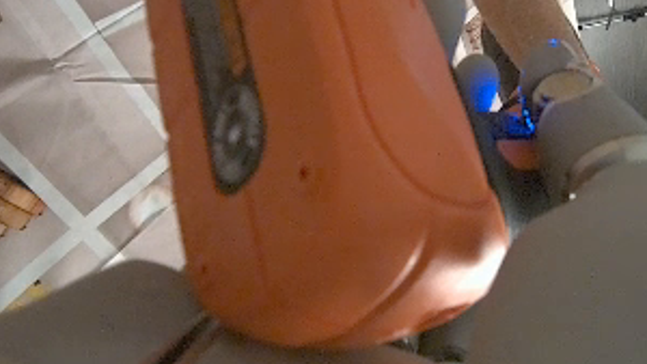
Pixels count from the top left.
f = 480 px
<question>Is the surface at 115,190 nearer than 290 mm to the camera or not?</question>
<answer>no</answer>
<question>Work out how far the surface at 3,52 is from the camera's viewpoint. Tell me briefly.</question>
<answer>The surface at 3,52 sits about 614 mm away.</answer>
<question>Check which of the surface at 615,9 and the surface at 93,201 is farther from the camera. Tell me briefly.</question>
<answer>the surface at 615,9</answer>
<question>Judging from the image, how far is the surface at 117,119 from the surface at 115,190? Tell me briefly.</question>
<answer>About 82 mm apart.</answer>
